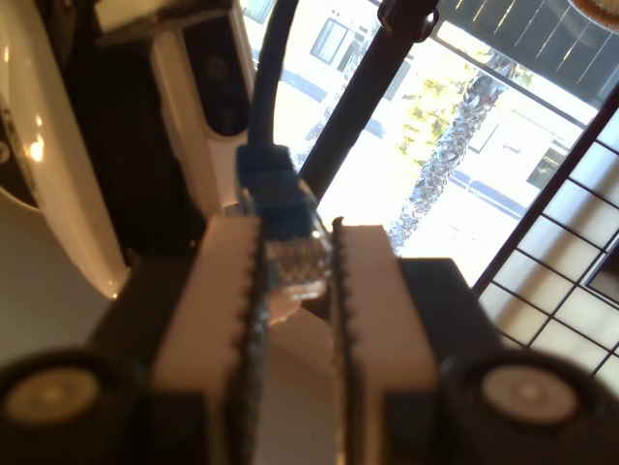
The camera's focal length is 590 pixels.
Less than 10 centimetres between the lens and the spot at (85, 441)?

yes

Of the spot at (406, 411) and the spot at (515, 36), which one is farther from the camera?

the spot at (515, 36)

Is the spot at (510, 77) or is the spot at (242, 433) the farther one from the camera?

the spot at (510, 77)

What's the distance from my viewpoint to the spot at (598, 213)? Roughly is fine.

214 centimetres

